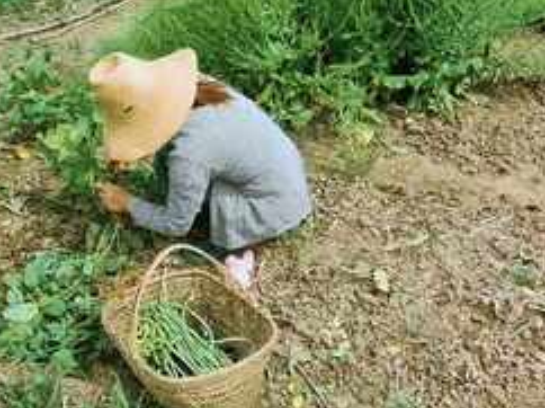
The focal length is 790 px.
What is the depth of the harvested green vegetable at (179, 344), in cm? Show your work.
Edge pixels: (137, 343), (226, 343)
Real size ≈ 27.4 cm
Size in pixels = 226 − 137 = 89 px
Distance from the camera = focal length × real size ÷ size in pixels = 790 × 27.4 ÷ 89 = 243.2 cm
